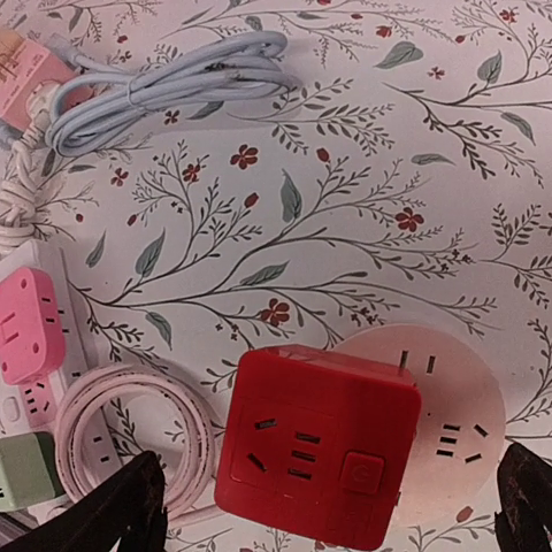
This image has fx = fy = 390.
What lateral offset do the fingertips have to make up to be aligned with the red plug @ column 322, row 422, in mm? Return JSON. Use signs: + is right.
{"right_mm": -2}
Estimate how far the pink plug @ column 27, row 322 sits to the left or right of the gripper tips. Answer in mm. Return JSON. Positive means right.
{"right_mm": -172}
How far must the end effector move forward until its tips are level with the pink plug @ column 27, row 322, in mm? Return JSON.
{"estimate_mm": 90}
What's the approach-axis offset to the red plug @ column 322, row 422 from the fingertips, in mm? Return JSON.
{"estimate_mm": 22}
